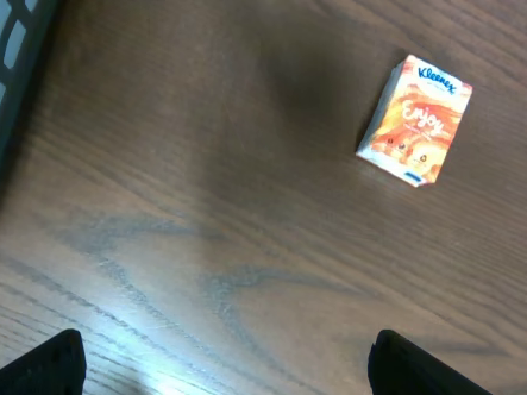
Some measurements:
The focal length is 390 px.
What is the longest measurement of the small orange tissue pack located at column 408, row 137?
Around 7.5 cm
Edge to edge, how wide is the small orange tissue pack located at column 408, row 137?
Around 5.2 cm
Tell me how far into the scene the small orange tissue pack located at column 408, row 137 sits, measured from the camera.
Around 24.8 cm
